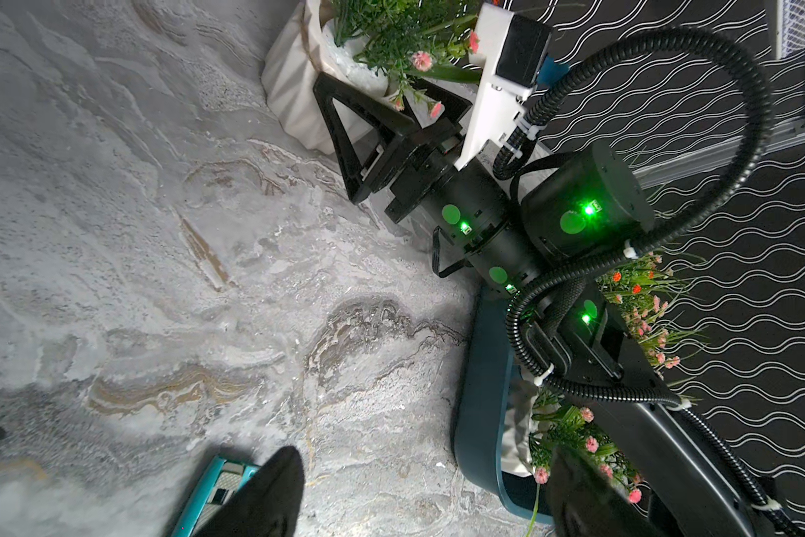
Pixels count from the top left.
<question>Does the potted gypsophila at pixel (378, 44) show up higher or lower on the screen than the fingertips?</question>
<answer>The potted gypsophila at pixel (378, 44) is higher in the picture.</answer>
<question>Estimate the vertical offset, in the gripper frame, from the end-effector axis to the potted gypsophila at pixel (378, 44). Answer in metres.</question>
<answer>The gripper should go 0.121 metres up.</answer>
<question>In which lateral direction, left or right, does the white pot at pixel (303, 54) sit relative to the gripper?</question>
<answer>The white pot at pixel (303, 54)? left.</answer>
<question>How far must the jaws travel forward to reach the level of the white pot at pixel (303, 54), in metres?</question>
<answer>0.198 metres in the pointing direction.</answer>
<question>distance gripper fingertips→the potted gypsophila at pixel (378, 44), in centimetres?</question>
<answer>24.6 centimetres away.</answer>
